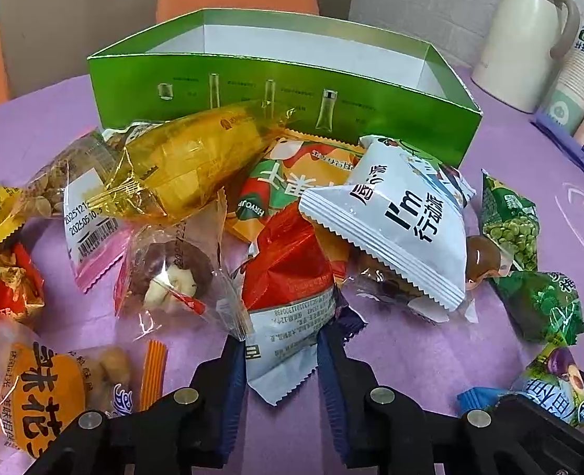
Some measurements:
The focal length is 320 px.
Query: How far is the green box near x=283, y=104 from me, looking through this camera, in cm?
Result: About 19 centimetres from the camera.
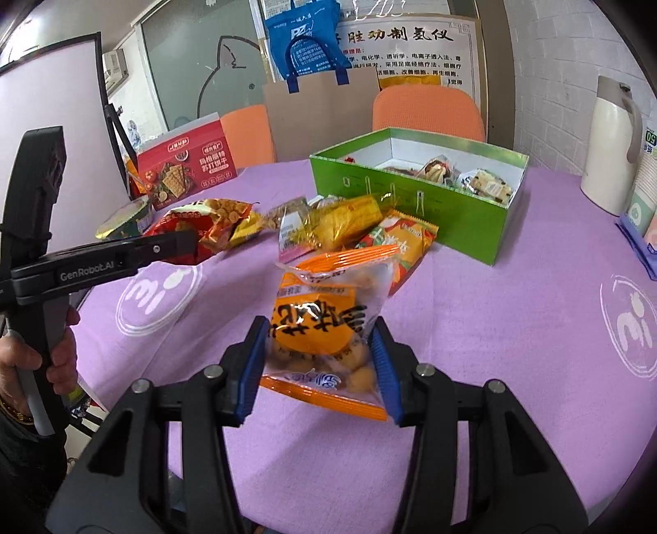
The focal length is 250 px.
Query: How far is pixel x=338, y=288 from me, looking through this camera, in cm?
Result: About 11 centimetres from the camera.
